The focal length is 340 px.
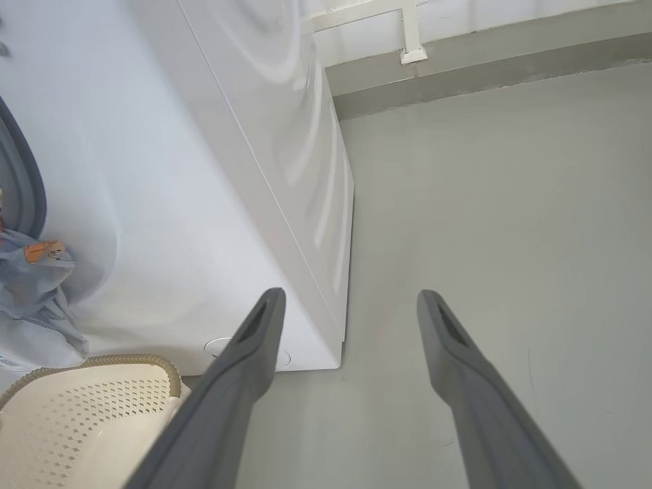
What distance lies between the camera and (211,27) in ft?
0.620

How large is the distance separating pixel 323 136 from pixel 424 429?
1.140ft

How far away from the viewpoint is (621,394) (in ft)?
0.956

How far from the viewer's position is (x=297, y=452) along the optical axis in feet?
1.185

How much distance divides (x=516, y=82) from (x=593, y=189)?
1.089ft

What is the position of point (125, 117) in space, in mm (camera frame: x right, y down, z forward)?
(-100, -64, 170)

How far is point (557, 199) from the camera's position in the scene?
1.490 ft

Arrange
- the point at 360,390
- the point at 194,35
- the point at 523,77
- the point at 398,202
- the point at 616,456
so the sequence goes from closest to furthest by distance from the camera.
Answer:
the point at 194,35, the point at 616,456, the point at 360,390, the point at 398,202, the point at 523,77

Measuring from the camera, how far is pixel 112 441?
453 mm

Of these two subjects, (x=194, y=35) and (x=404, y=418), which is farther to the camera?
(x=404, y=418)

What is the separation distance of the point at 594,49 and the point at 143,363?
2.964 ft

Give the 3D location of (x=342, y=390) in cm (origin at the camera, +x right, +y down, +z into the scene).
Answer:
(2.0, 16.8, 38.7)

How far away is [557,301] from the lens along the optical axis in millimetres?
367

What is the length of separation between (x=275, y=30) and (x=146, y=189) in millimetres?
188

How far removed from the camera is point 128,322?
344mm

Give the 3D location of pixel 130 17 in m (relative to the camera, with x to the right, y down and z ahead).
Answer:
(-0.080, -0.094, 0.137)

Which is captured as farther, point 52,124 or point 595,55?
point 595,55

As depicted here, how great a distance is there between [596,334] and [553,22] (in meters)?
0.712

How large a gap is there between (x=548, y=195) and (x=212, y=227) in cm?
46.3

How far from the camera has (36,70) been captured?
16.8cm

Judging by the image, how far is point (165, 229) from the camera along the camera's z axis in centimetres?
23.2

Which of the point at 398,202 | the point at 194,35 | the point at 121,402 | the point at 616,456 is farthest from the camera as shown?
the point at 398,202

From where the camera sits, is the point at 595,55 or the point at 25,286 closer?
the point at 25,286
